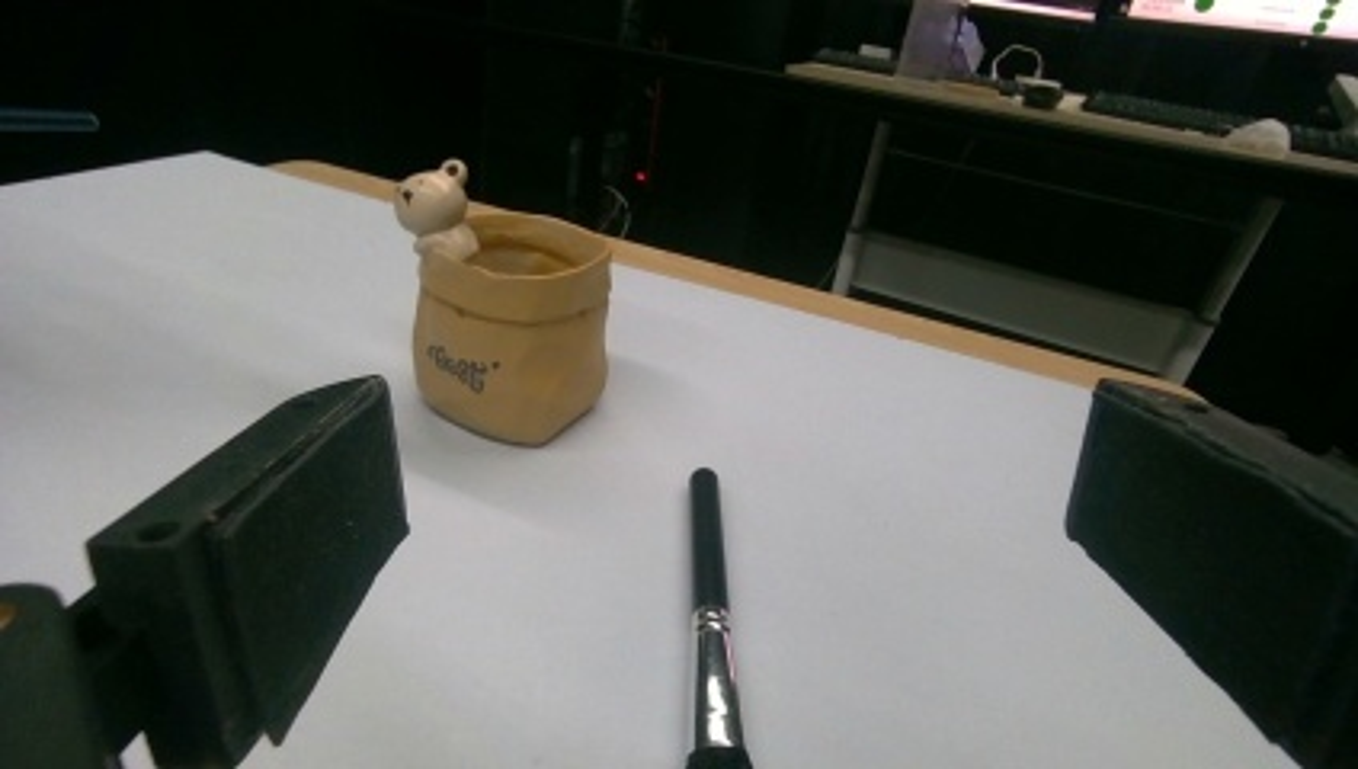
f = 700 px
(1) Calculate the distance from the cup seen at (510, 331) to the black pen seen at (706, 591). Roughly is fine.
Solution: about 120 mm
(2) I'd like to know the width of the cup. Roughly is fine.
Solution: about 75 mm
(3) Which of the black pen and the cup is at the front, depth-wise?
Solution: the black pen
